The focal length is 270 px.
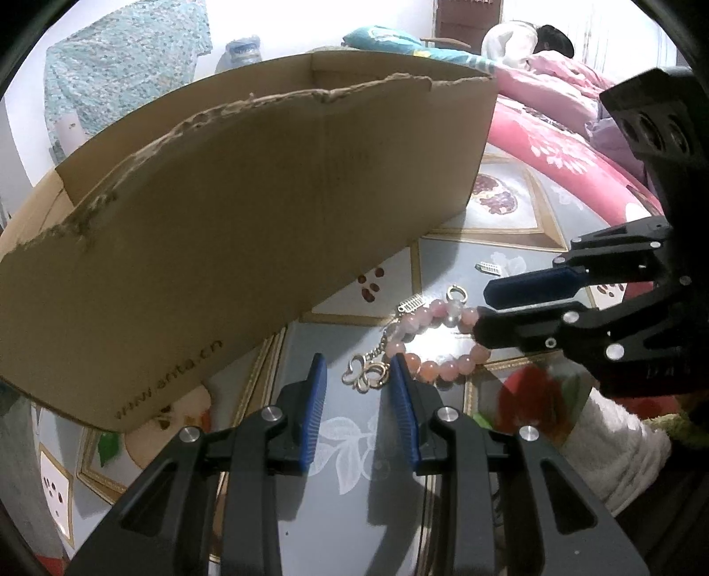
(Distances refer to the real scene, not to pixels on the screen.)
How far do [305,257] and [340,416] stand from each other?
0.245 ft

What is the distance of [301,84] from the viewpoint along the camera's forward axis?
234mm

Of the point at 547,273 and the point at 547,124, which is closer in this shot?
the point at 547,273

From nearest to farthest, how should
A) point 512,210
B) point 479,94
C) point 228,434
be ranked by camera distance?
point 228,434
point 479,94
point 512,210

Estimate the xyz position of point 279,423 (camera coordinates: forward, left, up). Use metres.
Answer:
(0.076, 0.023, -0.039)

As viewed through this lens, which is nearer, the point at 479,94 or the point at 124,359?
the point at 124,359

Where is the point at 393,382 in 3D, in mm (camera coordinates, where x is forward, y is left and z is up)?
(116, -17, -37)

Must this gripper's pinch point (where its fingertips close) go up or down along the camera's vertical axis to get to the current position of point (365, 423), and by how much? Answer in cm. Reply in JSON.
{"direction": "down", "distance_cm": 2.2}

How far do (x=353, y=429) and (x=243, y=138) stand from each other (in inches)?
4.77

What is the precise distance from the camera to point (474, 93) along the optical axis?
10.9 centimetres

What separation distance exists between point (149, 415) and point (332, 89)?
1.072ft

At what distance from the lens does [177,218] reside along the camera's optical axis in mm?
65

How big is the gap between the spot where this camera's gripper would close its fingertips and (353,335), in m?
0.020

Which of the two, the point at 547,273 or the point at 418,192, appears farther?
the point at 418,192

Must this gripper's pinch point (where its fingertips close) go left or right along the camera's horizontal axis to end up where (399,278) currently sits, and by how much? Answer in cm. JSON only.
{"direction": "right", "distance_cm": 2.8}

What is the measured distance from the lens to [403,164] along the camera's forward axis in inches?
4.65

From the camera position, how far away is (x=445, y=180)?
0.154m

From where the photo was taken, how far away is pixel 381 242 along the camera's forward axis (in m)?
0.155

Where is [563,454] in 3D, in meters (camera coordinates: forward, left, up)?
(0.100, -0.117, -0.087)

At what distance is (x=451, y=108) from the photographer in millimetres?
108

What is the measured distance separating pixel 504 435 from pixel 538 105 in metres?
0.710

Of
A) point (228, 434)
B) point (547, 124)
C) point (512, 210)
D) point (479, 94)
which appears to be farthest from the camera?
point (547, 124)

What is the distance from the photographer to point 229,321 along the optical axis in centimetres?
11.3

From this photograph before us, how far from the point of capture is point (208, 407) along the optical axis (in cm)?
11.8

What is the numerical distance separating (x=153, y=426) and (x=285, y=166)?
148mm

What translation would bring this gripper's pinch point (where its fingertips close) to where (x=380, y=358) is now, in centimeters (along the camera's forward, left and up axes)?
(0.5, -1.3, 0.5)

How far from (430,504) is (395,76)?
0.582 ft
